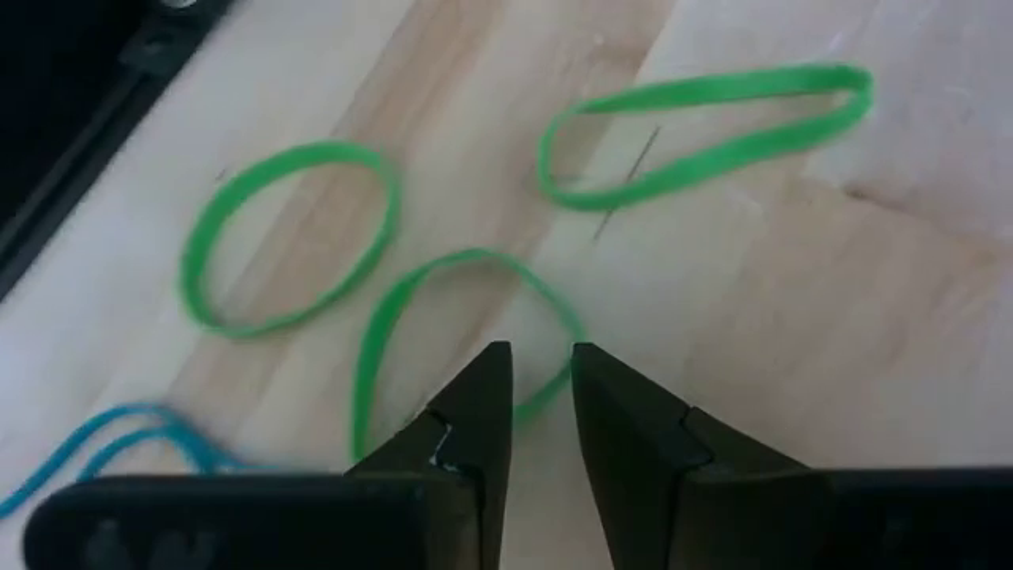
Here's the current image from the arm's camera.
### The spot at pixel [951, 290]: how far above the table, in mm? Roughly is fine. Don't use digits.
Zero millimetres

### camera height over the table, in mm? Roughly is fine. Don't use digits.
One hundred fifteen millimetres

